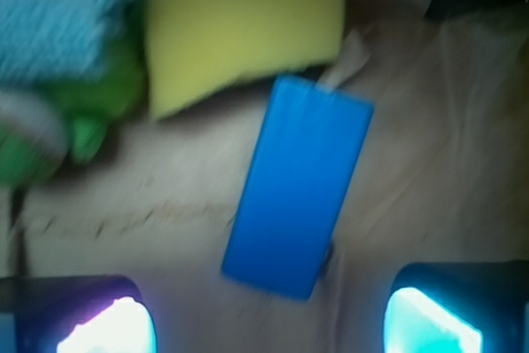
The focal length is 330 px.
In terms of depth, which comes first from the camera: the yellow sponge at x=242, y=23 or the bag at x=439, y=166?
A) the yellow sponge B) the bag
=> A
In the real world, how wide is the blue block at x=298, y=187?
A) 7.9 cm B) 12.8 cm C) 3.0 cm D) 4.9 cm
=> C
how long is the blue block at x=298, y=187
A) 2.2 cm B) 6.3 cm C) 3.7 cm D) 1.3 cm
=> B
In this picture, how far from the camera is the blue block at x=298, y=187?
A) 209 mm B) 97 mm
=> B
